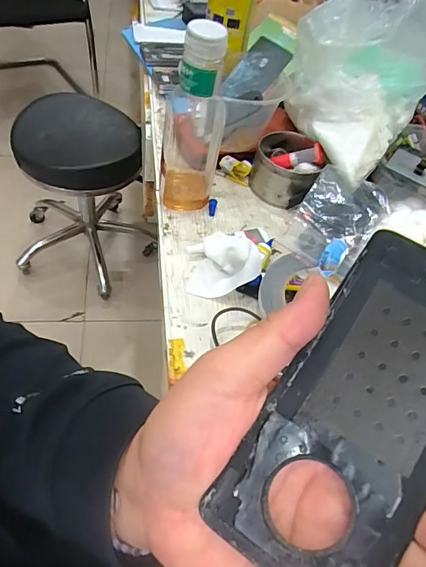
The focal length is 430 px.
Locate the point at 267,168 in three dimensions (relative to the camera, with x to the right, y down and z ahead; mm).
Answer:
(70, -148, 549)

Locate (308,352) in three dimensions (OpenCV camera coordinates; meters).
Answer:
(0.043, 0.032, 0.194)

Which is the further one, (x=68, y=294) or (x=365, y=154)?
(x=68, y=294)

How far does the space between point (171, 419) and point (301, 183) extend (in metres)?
0.427

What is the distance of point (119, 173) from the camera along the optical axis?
1.105 meters

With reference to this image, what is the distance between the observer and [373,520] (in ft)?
0.554

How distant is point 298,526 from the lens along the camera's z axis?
0.183 meters

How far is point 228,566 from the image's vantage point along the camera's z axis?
17.8cm

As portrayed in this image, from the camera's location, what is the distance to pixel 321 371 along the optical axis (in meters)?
0.190

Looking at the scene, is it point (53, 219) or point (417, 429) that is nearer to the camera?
point (417, 429)

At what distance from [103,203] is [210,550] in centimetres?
142.7

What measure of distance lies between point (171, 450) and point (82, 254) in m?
1.355

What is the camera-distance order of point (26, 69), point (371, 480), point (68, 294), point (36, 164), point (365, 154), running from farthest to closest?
point (26, 69) → point (68, 294) → point (36, 164) → point (365, 154) → point (371, 480)

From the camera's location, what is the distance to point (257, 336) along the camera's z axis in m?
0.184

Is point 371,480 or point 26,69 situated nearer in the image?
point 371,480

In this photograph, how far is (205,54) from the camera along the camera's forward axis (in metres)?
0.401

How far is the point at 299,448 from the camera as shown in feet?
0.593

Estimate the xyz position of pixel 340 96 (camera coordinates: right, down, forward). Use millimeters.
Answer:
(155, -227, 517)

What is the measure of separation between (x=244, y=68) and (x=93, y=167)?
0.565 metres

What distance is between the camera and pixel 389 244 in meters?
0.207

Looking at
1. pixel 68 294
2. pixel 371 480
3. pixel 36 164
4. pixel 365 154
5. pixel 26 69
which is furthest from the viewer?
pixel 26 69

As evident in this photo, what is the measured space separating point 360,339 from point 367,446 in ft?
0.148

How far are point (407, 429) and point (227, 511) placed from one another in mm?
82
